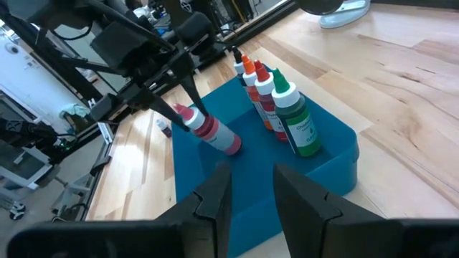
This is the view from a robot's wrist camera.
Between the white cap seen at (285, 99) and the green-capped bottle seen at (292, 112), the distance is 0.016 m.
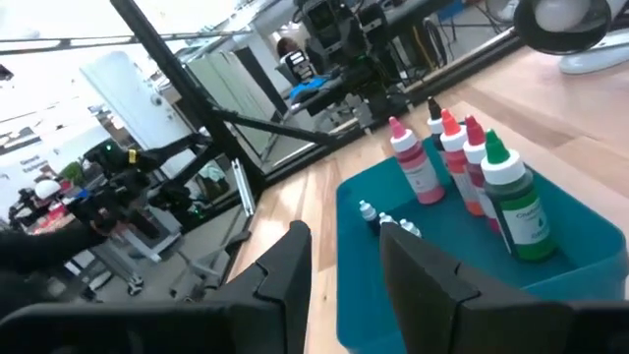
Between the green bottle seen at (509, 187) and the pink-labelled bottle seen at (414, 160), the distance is 0.147 m.
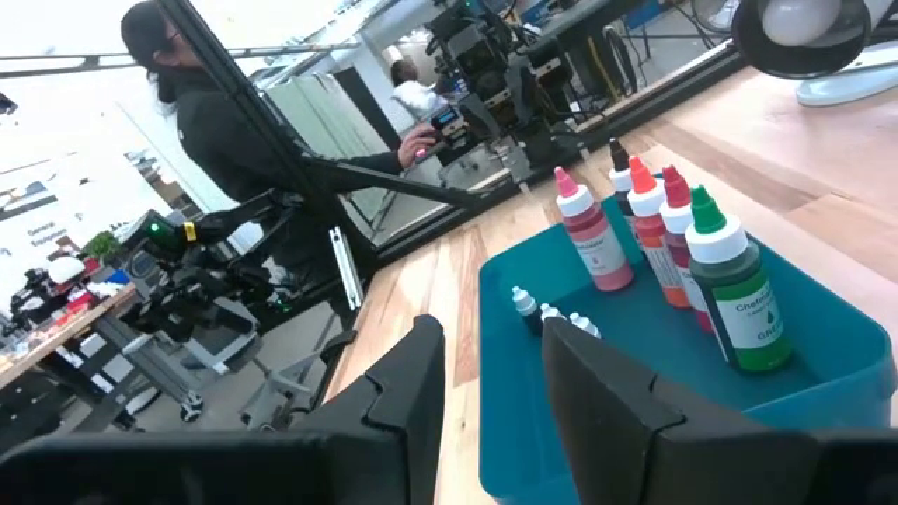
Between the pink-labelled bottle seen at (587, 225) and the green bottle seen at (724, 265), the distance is 0.148 m.
